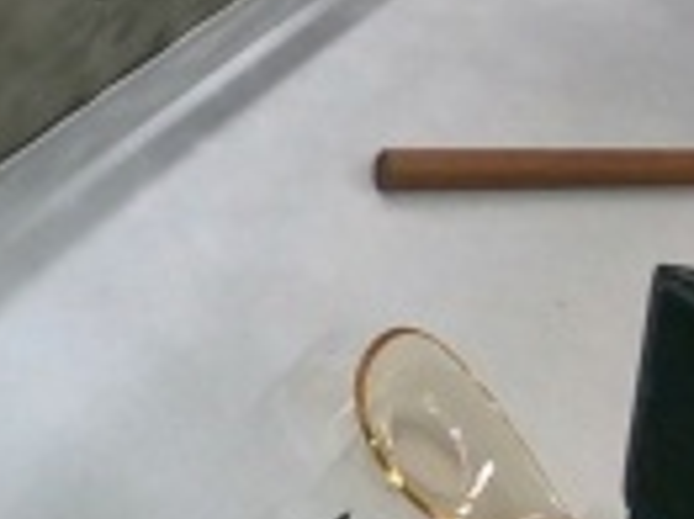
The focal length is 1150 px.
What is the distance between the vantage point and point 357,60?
0.27 meters

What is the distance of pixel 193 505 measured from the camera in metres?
0.19

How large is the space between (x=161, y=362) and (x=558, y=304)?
8.3 centimetres

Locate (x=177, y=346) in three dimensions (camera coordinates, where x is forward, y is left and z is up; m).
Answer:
(0.204, 0.031, -0.016)

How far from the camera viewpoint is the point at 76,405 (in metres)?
0.19

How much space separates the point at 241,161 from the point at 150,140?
0.02 meters

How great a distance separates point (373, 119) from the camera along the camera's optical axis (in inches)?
10.17

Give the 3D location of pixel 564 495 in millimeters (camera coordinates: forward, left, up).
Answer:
(210, -36, -41)

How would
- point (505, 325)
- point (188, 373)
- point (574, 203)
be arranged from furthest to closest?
1. point (574, 203)
2. point (505, 325)
3. point (188, 373)

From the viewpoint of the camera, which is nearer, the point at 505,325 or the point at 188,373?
the point at 188,373

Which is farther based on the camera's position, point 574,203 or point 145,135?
point 574,203

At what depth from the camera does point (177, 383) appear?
0.20 metres

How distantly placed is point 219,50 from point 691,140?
112mm

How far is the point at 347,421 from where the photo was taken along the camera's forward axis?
206 mm

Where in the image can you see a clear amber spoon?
(458,447)

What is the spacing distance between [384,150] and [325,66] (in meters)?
0.03

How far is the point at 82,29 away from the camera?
21.1cm

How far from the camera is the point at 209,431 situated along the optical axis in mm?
196
